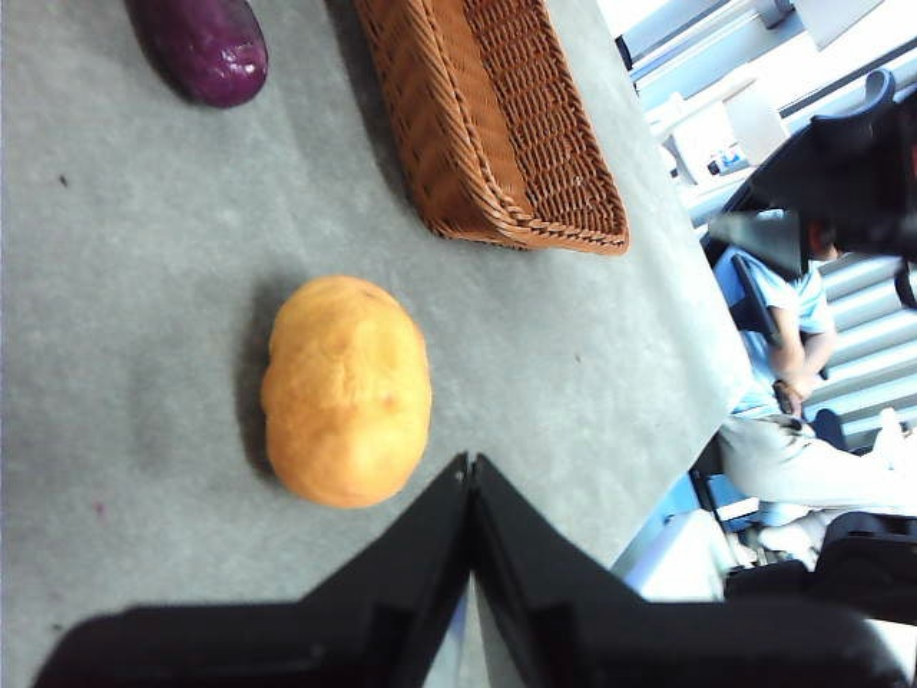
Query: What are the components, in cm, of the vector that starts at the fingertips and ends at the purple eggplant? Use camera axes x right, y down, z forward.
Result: (-10.0, -14.2, 11.9)
